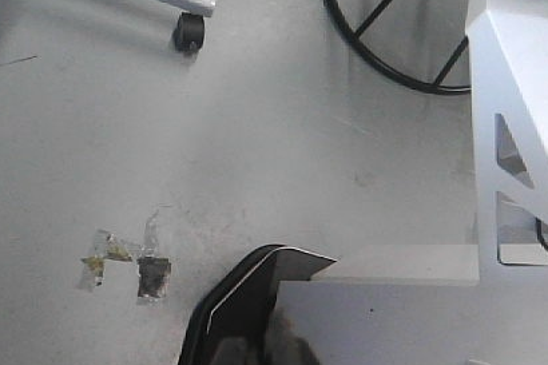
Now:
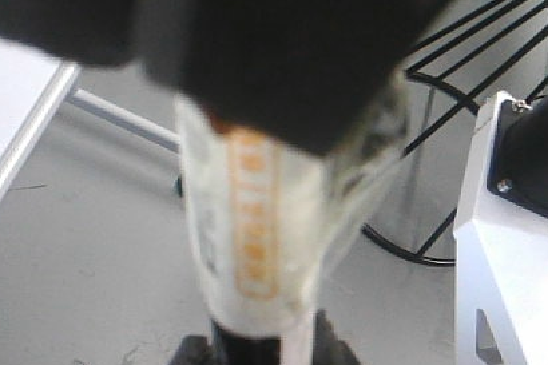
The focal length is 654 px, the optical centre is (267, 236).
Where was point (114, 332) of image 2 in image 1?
[132, 199]
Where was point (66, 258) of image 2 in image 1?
[71, 130]
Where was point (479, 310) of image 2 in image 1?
[498, 115]
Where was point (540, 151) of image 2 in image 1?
out of view
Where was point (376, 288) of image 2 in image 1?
[392, 124]
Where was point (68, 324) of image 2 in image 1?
[85, 196]
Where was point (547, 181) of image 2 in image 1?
out of view
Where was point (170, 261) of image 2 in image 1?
[177, 121]
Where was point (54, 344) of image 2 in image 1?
[74, 217]
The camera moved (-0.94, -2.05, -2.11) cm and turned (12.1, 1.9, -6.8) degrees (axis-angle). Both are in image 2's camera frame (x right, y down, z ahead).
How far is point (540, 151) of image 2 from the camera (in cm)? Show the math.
Same point in image 1: out of view, so can't triangulate
Depth by eye ≈ 40.6 cm
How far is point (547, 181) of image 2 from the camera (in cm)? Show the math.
Same point in image 1: out of view, so can't triangulate
Depth by eye ≈ 41.1 cm
